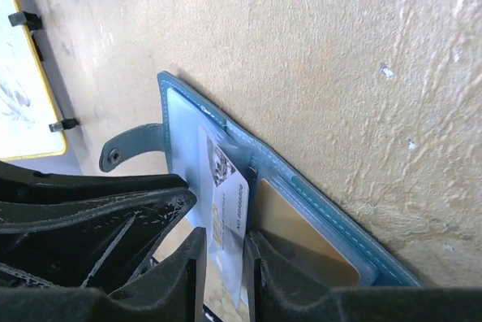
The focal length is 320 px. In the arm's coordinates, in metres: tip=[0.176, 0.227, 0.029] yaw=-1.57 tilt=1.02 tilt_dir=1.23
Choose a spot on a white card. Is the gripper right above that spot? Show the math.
White card: pixel (230, 189)
Spot straight below the gripper: (238, 227)
Offset right in the image ≈ -0.005 m
Offset up in the image ≈ 0.020 m
Image right, in the arm's axes = (cos(yaw), sin(yaw)) = (cos(-1.57), sin(-1.57)) = (0.001, -1.000)
Image up, in the arm's axes = (-sin(yaw), cos(yaw)) = (1.000, 0.001)
Move = offset right · image right + offset up · image up = -0.005 · (0.001, -1.000) + 0.020 · (1.000, 0.001) = (0.020, 0.005) m
Goal = tip + move = (0.176, 0.227) + (0.020, 0.005) = (0.196, 0.232) m
Distance to move = √(0.020² + 0.005²) = 0.021 m
Lined up (within 0.02 m)? 0.021 ≥ 0.02, so no
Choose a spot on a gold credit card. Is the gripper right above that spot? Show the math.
Gold credit card: pixel (286, 229)
Spot straight below the gripper: (238, 227)
Offset right in the image ≈ 0.024 m
Offset up in the image ≈ 0.012 m
Image right, in the arm's axes = (cos(yaw), sin(yaw)) = (cos(-1.57), sin(-1.57)) = (0.001, -1.000)
Image up, in the arm's axes = (-sin(yaw), cos(yaw)) = (1.000, 0.001)
Move = offset right · image right + offset up · image up = 0.024 · (0.001, -1.000) + 0.012 · (1.000, 0.001) = (0.012, -0.024) m
Goal = tip + move = (0.176, 0.227) + (0.012, -0.024) = (0.188, 0.203) m
Distance to move = √(0.012² + (-0.024)²) = 0.027 m
Lined up (within 0.02 m)? 0.027 ≥ 0.02, so no
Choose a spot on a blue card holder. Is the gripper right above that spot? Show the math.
Blue card holder: pixel (188, 113)
Spot straight below the gripper: (238, 227)
Offset right in the image ≈ -0.044 m
Offset up in the image ≈ 0.043 m
Image right, in the arm's axes = (cos(yaw), sin(yaw)) = (cos(-1.57), sin(-1.57)) = (0.001, -1.000)
Image up, in the arm's axes = (-sin(yaw), cos(yaw)) = (1.000, 0.001)
Move = offset right · image right + offset up · image up = -0.044 · (0.001, -1.000) + 0.043 · (1.000, 0.001) = (0.043, 0.044) m
Goal = tip + move = (0.176, 0.227) + (0.043, 0.044) = (0.219, 0.271) m
Distance to move = √(0.043² + 0.044²) = 0.062 m
Lined up (within 0.02 m)? 0.062 ≥ 0.02, so no
